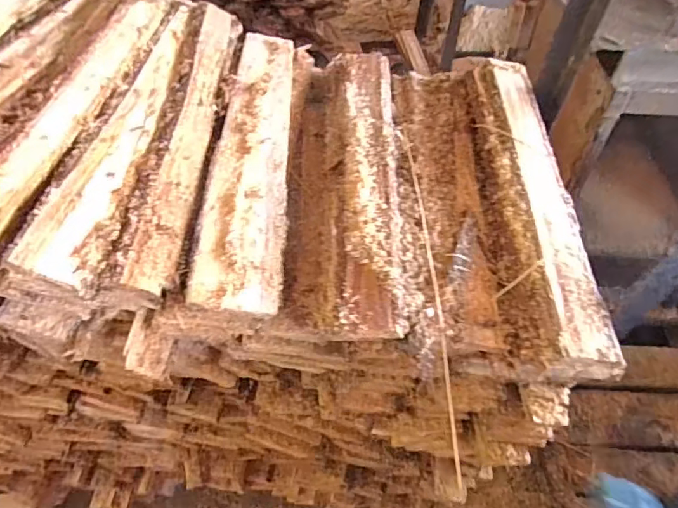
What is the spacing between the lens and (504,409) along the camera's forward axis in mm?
613

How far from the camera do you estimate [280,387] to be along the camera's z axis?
69.6cm

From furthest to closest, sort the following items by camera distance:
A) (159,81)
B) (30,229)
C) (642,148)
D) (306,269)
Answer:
(642,148)
(159,81)
(306,269)
(30,229)

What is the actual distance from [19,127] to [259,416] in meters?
0.468

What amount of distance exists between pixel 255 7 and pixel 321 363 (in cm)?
163.6

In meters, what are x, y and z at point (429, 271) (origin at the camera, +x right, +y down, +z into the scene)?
(0.103, 0.020, 0.572)

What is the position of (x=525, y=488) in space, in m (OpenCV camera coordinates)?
(0.456, 0.573, 1.231)

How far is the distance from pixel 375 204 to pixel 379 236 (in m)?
0.052

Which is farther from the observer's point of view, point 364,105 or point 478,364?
point 364,105

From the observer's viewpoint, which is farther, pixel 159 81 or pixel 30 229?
pixel 159 81

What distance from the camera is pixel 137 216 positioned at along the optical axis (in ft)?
1.794

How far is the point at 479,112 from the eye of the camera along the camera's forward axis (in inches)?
29.08

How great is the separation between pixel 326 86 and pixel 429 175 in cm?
26.2

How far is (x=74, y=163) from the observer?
21.84 inches

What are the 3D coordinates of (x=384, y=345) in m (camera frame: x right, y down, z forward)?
(0.049, 0.101, 0.553)

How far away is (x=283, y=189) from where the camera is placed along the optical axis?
633 millimetres

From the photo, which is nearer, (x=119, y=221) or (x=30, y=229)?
(x=30, y=229)

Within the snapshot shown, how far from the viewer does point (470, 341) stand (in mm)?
532

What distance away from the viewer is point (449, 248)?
1.945 ft

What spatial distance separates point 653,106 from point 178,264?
1.080m

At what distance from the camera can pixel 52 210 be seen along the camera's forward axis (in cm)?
51.4

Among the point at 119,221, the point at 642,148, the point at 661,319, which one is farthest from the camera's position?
the point at 661,319

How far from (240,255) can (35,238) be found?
199mm
